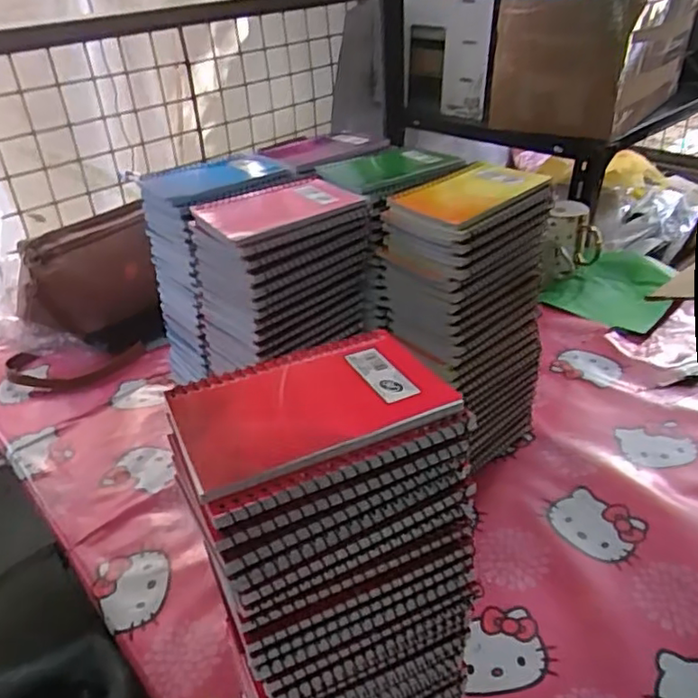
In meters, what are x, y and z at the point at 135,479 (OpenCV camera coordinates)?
(-0.229, 0.140, 0.677)

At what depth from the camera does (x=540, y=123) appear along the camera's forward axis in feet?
3.604

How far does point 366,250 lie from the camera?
1.939ft

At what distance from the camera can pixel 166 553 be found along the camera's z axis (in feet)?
1.935

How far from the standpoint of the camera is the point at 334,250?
55.6cm

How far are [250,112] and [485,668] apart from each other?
1.000m

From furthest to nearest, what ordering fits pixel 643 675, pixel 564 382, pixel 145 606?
pixel 564 382, pixel 145 606, pixel 643 675

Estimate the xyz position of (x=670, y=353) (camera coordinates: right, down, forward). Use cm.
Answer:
(40.5, 0.6, 80.3)

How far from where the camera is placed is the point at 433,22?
3.833 ft

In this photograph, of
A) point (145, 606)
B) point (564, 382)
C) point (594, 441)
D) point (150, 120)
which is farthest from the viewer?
point (150, 120)

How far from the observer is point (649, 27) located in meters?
0.982

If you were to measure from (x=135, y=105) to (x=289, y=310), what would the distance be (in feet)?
2.142

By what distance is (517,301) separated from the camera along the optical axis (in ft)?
1.962

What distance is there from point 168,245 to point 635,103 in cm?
81.7

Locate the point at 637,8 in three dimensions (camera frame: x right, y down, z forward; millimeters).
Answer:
(425, -502, 936)

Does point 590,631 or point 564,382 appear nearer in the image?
point 590,631

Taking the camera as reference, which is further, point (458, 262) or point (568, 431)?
point (568, 431)

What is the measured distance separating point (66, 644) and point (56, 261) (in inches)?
27.43

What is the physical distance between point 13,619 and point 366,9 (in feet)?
4.212

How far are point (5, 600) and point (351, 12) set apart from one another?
4.058ft

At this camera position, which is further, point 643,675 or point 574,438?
point 574,438

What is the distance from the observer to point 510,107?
1.133 metres

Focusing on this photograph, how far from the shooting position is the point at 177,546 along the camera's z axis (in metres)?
0.594
